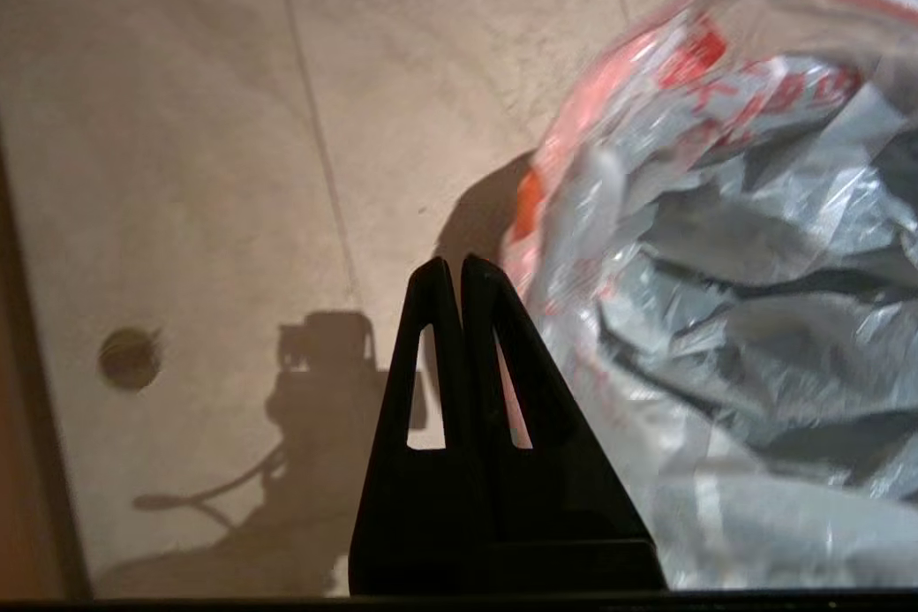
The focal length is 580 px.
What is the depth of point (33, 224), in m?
0.572
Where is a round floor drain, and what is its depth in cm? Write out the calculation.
Position in the image: (127, 354)
Edges: (100, 351), (159, 366)
Size in the image = sqrt((159 - 100)**2 + (366 - 351)**2) = 61 px
True size ~ 6.1 cm
Depth = focal length * true size / size in the image = 580 * 6.1 / 61 = 58.0 cm
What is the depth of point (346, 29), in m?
0.557
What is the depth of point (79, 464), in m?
0.562
